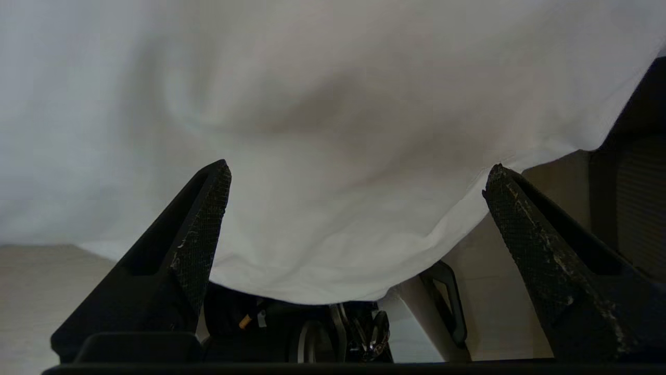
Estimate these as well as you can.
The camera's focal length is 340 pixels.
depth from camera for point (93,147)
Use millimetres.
213

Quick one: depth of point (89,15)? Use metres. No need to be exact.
0.17

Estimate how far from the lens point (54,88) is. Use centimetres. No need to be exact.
19

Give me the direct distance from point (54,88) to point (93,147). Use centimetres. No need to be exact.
4

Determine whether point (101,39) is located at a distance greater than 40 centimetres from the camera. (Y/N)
N

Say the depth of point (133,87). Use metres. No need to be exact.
0.19

